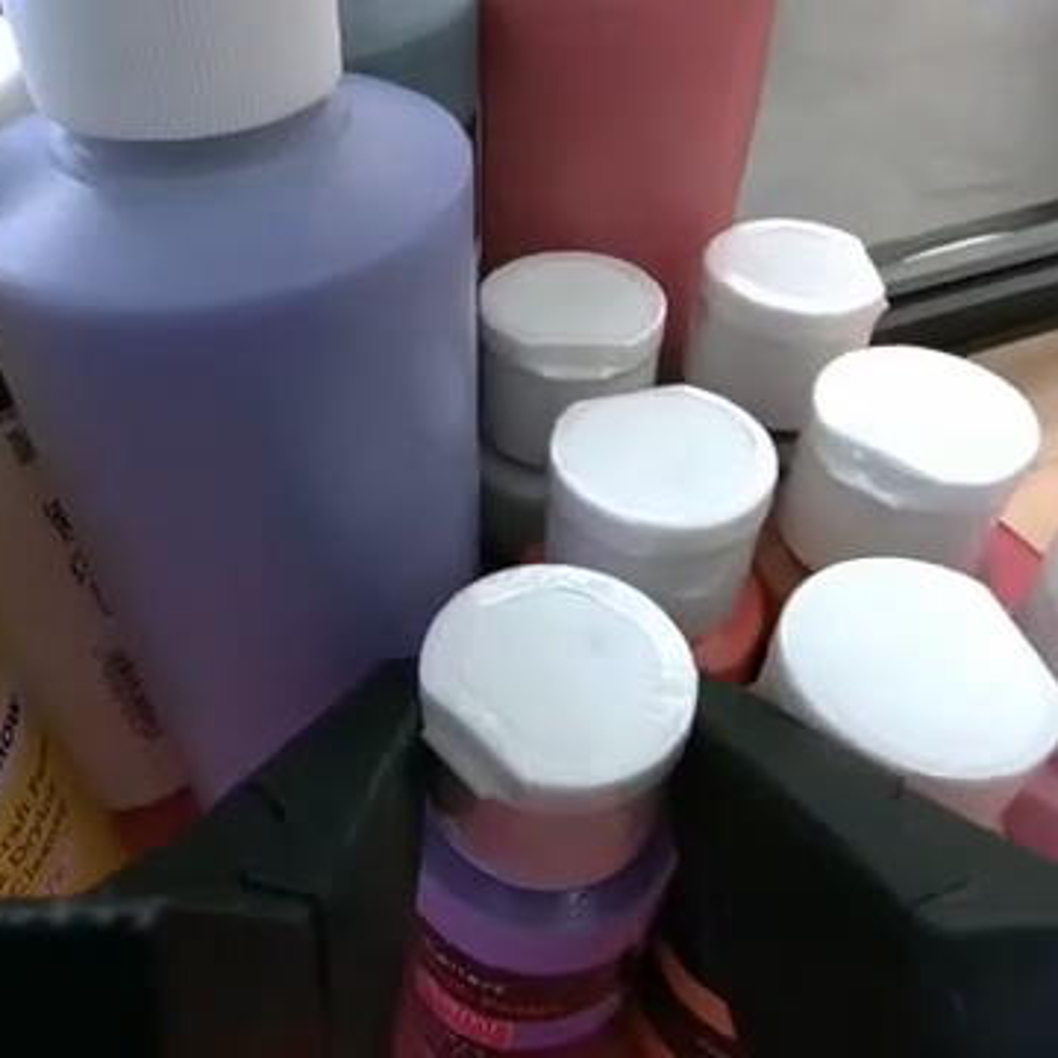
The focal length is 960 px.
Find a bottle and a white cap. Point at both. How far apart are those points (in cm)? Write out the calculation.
Bottle: at (210, 224), depth: about 7.4 cm
White cap: at (145, 69), depth: about 6.9 cm
Gap in the image plane: about 1.0 cm
Depth gap = 7.4 - 6.9 = 0.5 cm
Straight-line distance = sqrt(gap in the image plane^2 + depth gap^2) = sqrt(1.0^2 + 0.5^2) = 1.1 cm
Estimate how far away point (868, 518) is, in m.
0.11
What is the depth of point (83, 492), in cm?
9.0
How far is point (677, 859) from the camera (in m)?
0.10
